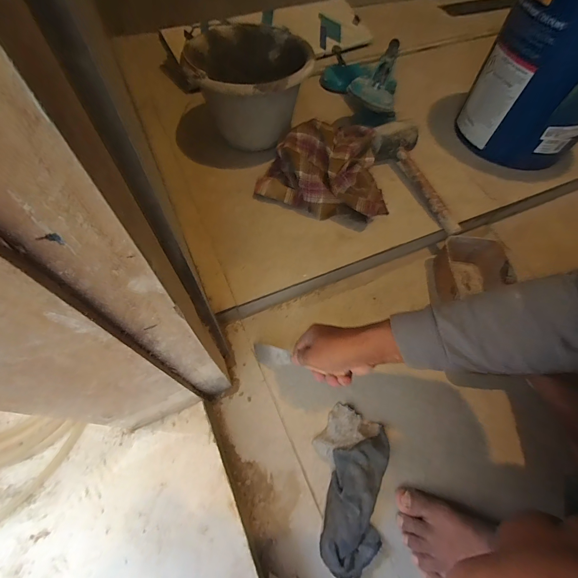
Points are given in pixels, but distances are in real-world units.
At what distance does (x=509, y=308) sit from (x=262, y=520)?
409 millimetres

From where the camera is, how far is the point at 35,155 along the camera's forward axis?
94mm

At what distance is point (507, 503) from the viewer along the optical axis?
0.429 meters

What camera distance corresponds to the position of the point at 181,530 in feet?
1.141

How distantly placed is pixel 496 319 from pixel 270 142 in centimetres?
57.6

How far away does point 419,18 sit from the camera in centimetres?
114.8

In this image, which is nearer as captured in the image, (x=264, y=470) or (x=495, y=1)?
(x=264, y=470)

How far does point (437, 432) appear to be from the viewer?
47.2 centimetres

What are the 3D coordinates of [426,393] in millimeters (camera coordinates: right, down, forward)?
(231, 175, 492)

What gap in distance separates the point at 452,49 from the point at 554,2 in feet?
1.992

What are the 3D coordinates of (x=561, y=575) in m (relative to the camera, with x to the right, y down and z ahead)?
(0.113, 0.119, 0.122)

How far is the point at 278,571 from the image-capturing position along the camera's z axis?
0.380m

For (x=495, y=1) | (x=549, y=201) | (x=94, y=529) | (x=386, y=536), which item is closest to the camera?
(x=94, y=529)

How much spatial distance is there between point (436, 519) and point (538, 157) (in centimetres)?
74.5

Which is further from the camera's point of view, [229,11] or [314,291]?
[229,11]

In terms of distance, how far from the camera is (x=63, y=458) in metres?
0.374

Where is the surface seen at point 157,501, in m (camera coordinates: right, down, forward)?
(-0.161, 0.261, 0.361)

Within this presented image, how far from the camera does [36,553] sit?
334 mm

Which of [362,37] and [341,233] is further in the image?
[362,37]

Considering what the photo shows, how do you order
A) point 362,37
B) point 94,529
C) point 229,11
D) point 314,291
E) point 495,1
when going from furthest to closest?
point 229,11 > point 495,1 > point 362,37 > point 314,291 > point 94,529

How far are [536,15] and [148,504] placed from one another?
97.1cm

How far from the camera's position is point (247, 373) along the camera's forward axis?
491 mm

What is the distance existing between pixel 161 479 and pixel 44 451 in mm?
159
